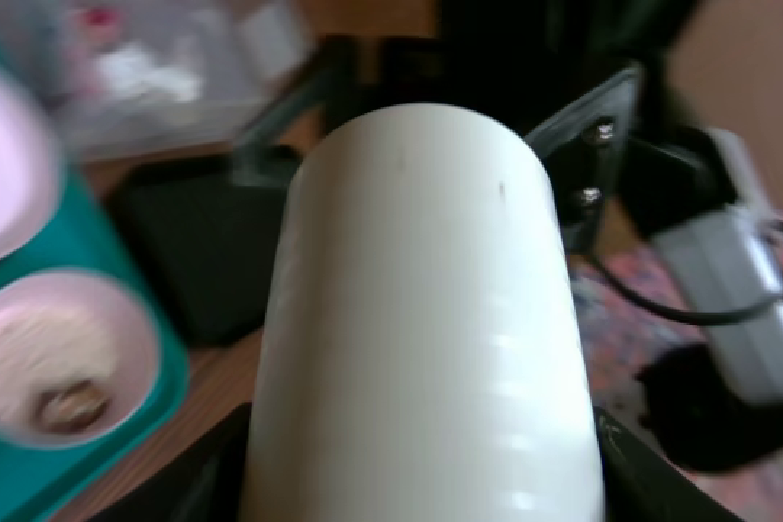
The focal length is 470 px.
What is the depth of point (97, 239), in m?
0.402
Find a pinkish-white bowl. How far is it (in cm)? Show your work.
Pixel: (76, 289)
Opposite edges: (57, 270), (57, 447)
Size in pixels = 447 − 270 = 177 px
Actual size ≈ 12.2 cm
Distance = focal length × actual size ÷ size in pixels = 470 × 12.2 ÷ 177 = 32.4 cm
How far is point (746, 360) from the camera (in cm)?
32.5
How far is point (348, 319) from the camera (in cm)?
7.1
